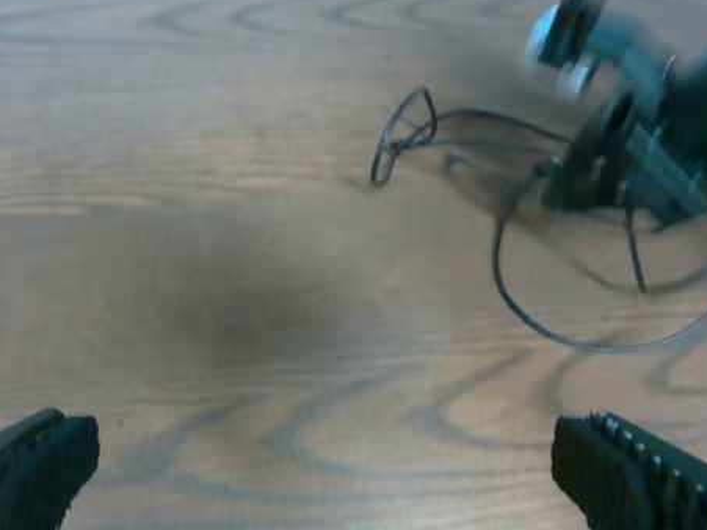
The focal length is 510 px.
> Camera-to-pixel column 151, row 141 range? Give it in m. Reply in plain English.
The depth is 0.474 m.
> Camera-to-pixel column 110, row 348 range? Give it in m. Reply in plain English.
The depth is 0.376 m.
> Camera-to-pixel column 671, row 422 range? Give it in m. Reply in plain English.
The depth is 0.403 m.
